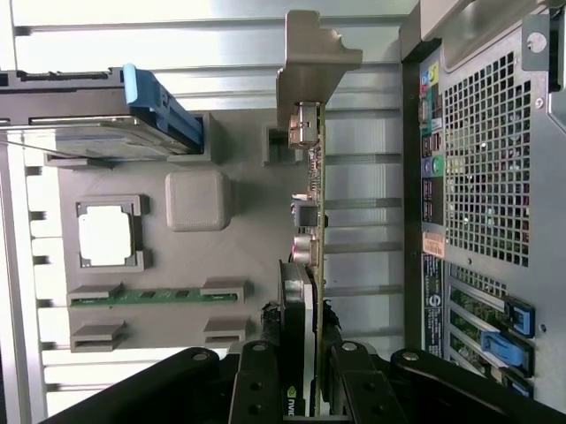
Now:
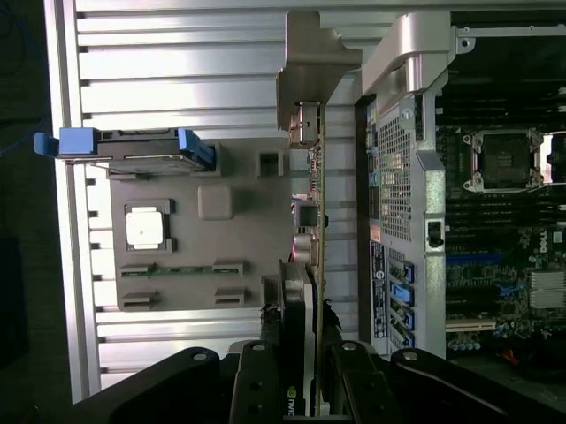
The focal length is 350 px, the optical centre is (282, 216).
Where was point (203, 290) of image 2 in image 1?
[189, 322]
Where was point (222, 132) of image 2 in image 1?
[215, 101]
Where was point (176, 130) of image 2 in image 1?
[121, 70]
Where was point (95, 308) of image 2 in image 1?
[42, 345]
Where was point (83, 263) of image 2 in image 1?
[24, 283]
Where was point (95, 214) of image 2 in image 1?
[41, 215]
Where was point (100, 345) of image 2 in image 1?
[48, 395]
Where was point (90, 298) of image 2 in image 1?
[34, 331]
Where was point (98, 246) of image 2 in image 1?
[45, 260]
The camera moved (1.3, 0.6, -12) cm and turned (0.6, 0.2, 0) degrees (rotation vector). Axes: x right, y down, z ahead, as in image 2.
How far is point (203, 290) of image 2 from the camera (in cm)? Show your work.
Same point in image 1: (189, 322)
Lens distortion: small
Corrected for the turn = (189, 322) rotated by (-0.6, -0.2, 0) degrees = (187, 326)
Disparity in y = 326 - 290 = 36 px
Pixels from centre = 326 - 216 = 110 px
Depth = (focal length * move down - pixels from centre * move ahead) / disparity = (350 * 0.6 - 110 * (-12)) / 36 = (210 - (-1320)) / 36 = 1530 / 36 = 42.5 cm
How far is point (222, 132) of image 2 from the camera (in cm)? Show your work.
Same point in image 1: (215, 101)
Lens distortion: small
Corrected for the turn = (215, 101) rotated by (-0.6, -0.2, 0) degrees = (214, 105)
Disparity in y = 105 - 132 = -27 px
Pixels from centre = 105 - 216 = -111 px
Depth = (focal length * move down - pixels from centre * move ahead) / disparity = (350 * 0.6 - (-111) * (-12)) / (-27) = (210 - 1332) / (-27) = -1122 / (-27) = 41.6 cm
